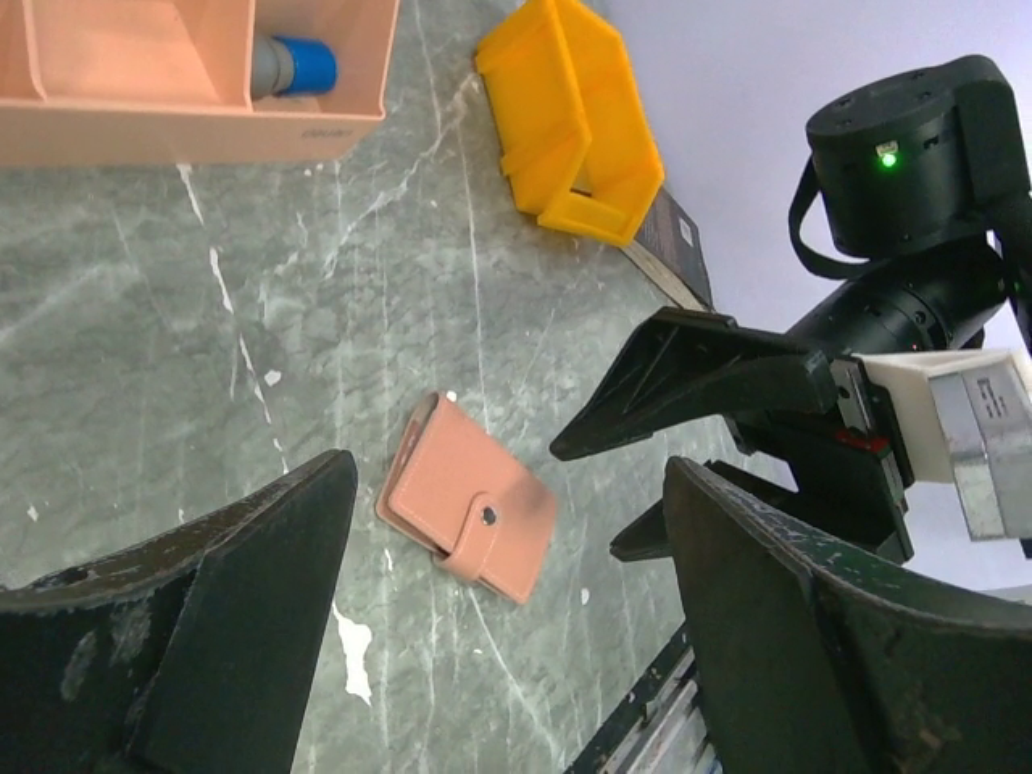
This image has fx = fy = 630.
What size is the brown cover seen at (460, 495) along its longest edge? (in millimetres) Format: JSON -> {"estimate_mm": 105}
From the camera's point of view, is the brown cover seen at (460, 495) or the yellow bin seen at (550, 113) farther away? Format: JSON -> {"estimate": "yellow bin"}
